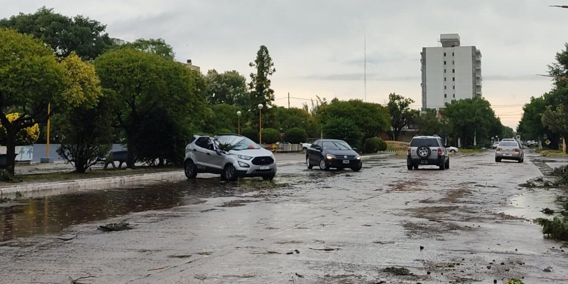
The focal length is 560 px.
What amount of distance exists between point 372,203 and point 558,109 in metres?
64.5

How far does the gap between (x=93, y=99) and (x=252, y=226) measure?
45.2ft

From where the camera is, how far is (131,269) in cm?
657

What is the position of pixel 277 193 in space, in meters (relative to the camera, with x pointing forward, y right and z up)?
(16.58, -0.19, -1.52)

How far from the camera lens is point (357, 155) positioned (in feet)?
94.1

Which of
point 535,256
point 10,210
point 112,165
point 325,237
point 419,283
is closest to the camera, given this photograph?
point 419,283

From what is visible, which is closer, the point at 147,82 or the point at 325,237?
the point at 325,237

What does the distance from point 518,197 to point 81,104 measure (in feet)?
53.4

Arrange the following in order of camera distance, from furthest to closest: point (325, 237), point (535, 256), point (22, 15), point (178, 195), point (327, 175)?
1. point (22, 15)
2. point (327, 175)
3. point (178, 195)
4. point (325, 237)
5. point (535, 256)

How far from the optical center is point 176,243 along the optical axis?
27.1 ft

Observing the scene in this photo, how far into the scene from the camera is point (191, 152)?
923 inches

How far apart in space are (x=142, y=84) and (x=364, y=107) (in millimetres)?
46036

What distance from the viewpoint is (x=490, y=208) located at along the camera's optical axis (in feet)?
42.2

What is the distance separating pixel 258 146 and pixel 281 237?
13.9m

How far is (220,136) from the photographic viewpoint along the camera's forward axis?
23.0 meters

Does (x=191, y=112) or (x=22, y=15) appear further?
(x=22, y=15)

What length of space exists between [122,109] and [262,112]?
163 feet

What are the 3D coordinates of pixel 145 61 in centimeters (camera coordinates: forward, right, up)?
(2611, -639, 370)

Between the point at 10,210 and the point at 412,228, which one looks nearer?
the point at 412,228

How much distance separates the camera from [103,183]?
67.1 ft

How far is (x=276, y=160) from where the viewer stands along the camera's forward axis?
4075 cm

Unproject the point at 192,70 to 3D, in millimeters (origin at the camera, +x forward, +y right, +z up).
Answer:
(30703, -4980, 3870)

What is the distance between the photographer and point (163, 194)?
16.6 meters
